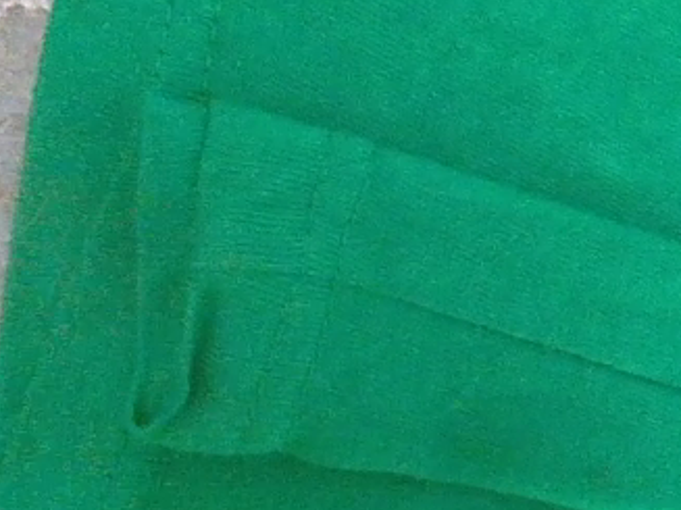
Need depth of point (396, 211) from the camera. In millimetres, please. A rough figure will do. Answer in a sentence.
It's roughly 109 mm from the lens.

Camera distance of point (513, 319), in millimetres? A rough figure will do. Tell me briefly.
Approximately 110 mm.

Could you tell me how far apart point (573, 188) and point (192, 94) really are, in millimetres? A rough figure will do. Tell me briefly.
roughly 52 mm

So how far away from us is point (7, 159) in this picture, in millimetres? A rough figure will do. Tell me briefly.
110 mm.

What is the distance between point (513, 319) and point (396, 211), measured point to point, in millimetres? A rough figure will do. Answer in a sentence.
They're about 22 mm apart.

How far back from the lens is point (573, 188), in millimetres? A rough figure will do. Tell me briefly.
Around 111 mm.

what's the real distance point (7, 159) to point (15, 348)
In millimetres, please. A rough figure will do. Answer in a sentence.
It's about 25 mm.

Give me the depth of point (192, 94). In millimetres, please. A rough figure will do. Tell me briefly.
Maybe 108 mm.

